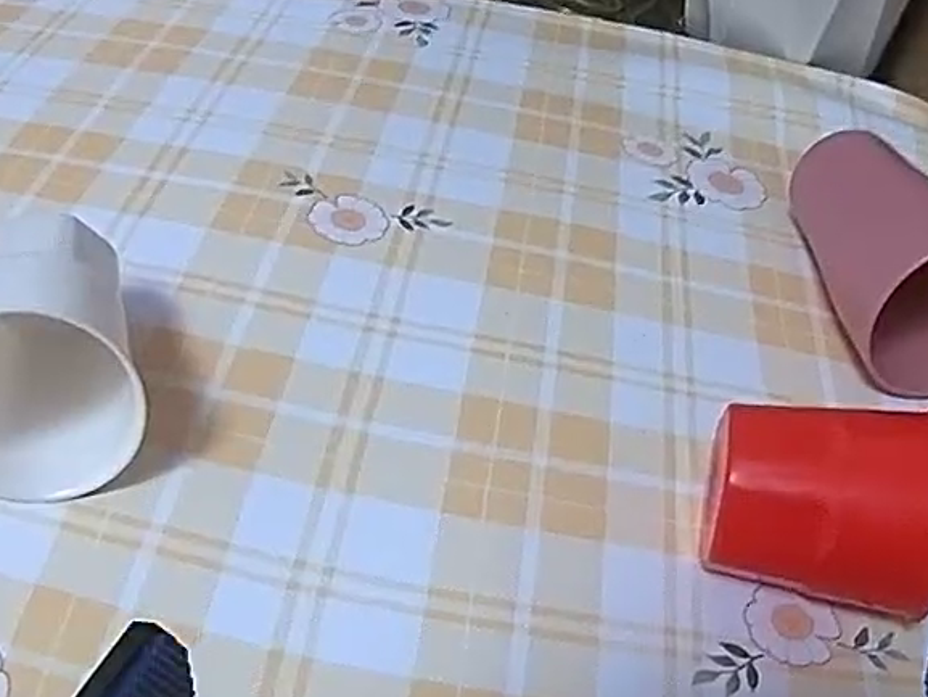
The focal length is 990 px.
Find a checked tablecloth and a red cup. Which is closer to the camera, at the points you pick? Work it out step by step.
Checked tablecloth: at (401, 280), depth ≈ 35.3 cm
Red cup: at (835, 490), depth ≈ 25.5 cm
Comparison: 25.5 < 35.3
Closer to the camera: red cup
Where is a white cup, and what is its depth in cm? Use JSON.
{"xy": [31, 361], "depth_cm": 24.5}
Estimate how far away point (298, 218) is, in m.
0.365
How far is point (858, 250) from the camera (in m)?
0.353
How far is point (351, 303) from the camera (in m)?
0.340
